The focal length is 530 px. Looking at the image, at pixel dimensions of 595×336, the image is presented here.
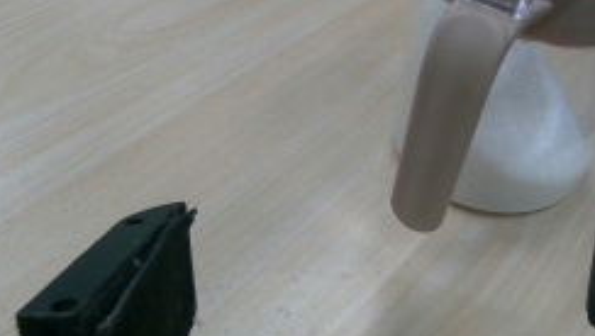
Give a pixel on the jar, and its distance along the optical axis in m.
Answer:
[540, 57], 0.139 m

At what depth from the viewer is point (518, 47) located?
0.456ft

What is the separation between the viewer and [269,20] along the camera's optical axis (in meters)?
0.276

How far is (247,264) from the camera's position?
7.01 inches

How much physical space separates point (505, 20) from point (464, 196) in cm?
8.2

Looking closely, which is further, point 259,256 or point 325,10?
point 325,10

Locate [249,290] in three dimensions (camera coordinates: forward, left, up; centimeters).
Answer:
(17.2, 1.5, -4.0)

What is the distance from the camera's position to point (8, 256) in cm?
18.1

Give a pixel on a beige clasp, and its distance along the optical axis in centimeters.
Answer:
(449, 103), 12.5 centimeters

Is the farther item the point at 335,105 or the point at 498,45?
the point at 335,105

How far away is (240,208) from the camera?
0.194 meters

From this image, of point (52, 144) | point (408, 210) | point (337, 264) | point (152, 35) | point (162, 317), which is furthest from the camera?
point (152, 35)

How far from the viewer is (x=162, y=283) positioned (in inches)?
3.28

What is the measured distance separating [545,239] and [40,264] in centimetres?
17.3

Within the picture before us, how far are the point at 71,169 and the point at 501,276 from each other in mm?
161

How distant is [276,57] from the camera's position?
255 mm

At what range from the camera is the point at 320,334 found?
161 millimetres

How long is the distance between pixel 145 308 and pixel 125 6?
0.782 feet

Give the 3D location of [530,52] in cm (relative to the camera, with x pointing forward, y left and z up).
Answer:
(13.8, -6.3, 3.1)
